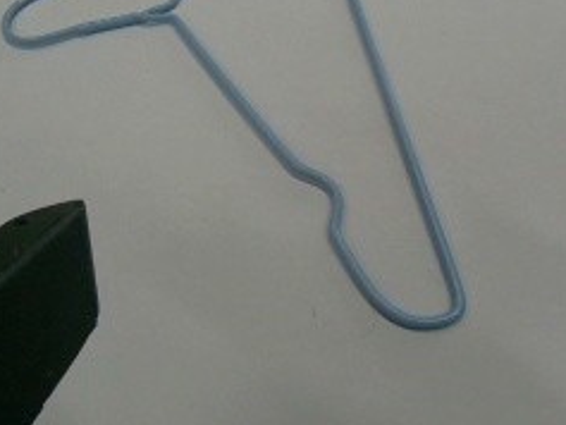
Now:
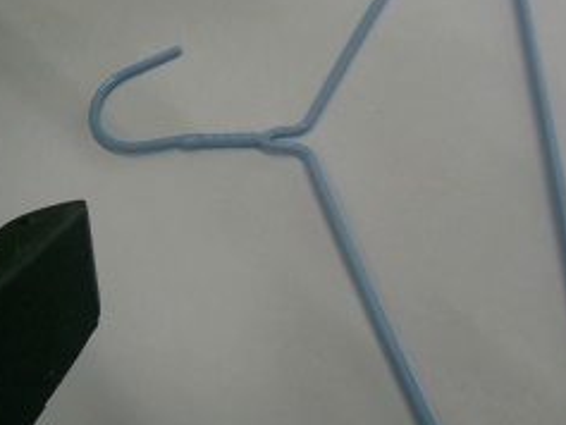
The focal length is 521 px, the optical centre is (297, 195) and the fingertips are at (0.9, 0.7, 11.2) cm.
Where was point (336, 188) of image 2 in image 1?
[202, 37]
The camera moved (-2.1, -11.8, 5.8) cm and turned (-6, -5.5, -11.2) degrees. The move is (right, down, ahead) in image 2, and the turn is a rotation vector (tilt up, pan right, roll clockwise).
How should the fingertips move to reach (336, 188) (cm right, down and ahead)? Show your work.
Same point in image 1: (202, 37)
Lens distortion: small
With the camera's turn undone = (202, 37) rotated by (6, 5.5, 11.2) degrees = (289, -34)
Shift in y = -34 − 188 = -222 px
Pixels from centre = -34 − 195 = -229 px
Depth = (focal length × move down − pixels from centre × move ahead) / shift = (521 × (-11.8) − (-229) × 5.8) / (-222) = (-6147.8 − (-1328.2)) / (-222) = -4819.6 / (-222) = 21.7 cm
Right of the camera = (x − centre x) × depth / focal length = (336 − 297) × 21.7 / 521 = 1.6 cm
Down from the camera = (y − centre y) × depth / focal length = (188 − 195) × 21.7 / 521 = -0.3 cm
Offset = (right, down, depth) − fingertips = (1.6, -0.3, 21.7) − (0.9, 0.7, 11.2) = (0.7, -1.0, 10.5) cm
Between the fingers? no
